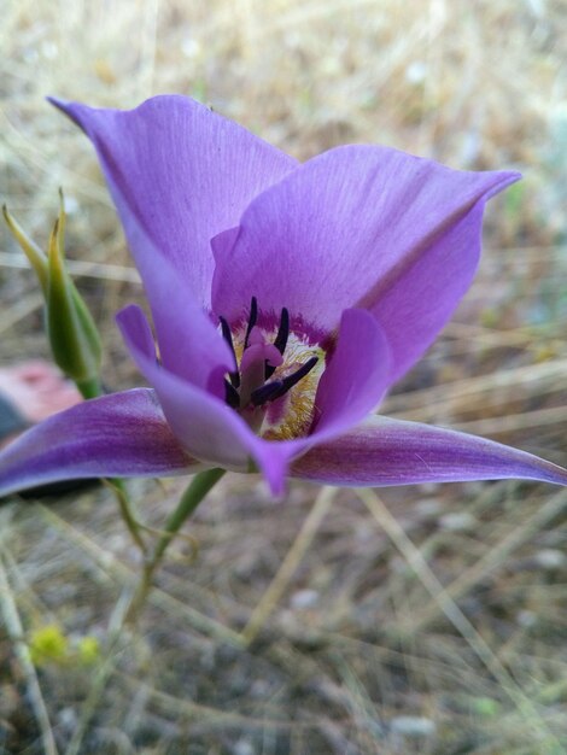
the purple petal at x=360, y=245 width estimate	37 mm.
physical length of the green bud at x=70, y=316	25 mm.
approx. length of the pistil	16 mm.
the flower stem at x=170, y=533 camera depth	152 mm.
